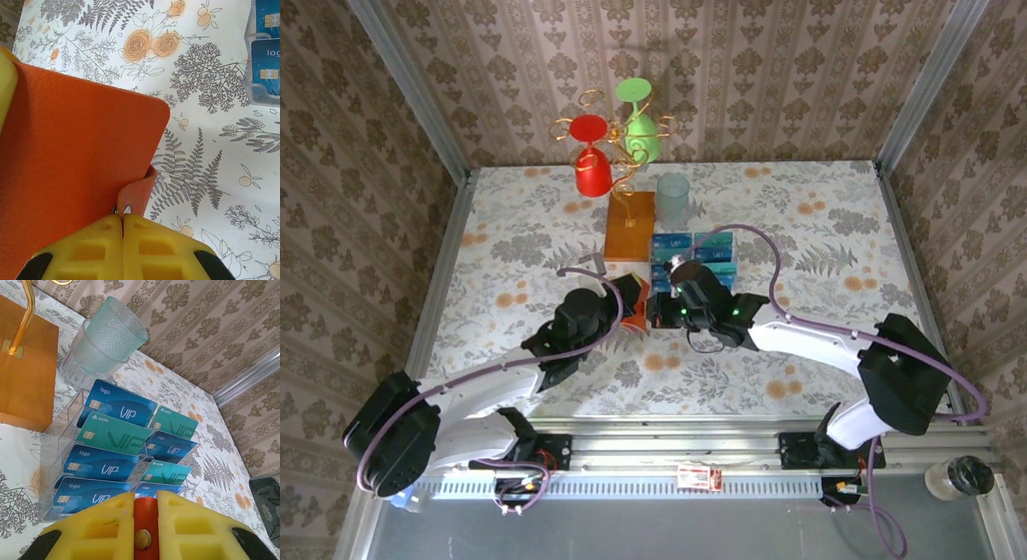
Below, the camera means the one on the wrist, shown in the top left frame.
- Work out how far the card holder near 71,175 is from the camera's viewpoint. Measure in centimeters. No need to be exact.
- The camera is 8 centimetres from the card holder near 71,175.
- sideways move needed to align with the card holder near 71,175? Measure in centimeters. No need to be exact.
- 2 centimetres to the left, approximately.
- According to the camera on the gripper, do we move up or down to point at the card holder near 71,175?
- Direction: up.
